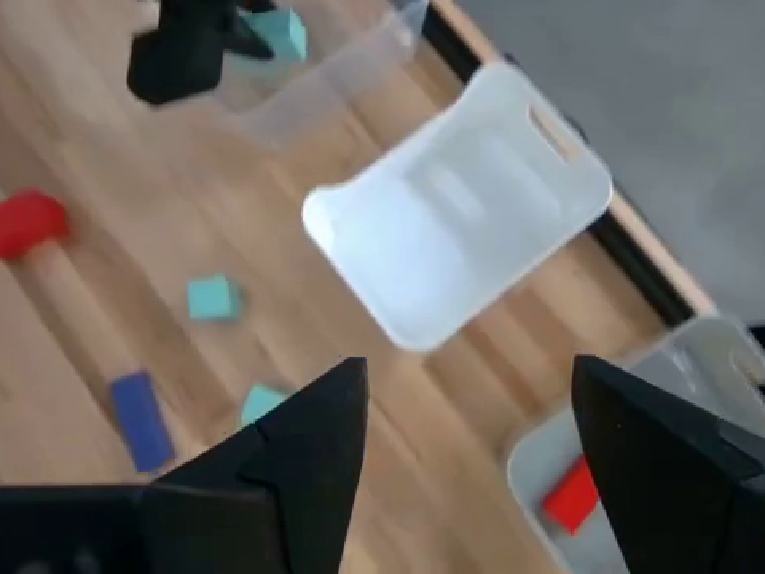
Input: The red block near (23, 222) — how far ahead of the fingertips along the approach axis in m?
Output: 0.299 meters
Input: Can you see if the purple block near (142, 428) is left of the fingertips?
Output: Yes
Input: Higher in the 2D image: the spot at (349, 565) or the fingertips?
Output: The fingertips
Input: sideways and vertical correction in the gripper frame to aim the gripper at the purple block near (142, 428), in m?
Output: 0.232 meters to the left, then 0.185 meters down
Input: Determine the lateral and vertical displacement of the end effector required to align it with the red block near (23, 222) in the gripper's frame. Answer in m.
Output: 0.330 meters to the left, then 0.037 meters down
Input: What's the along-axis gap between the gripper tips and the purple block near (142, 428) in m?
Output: 0.238 meters
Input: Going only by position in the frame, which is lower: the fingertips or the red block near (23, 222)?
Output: The fingertips
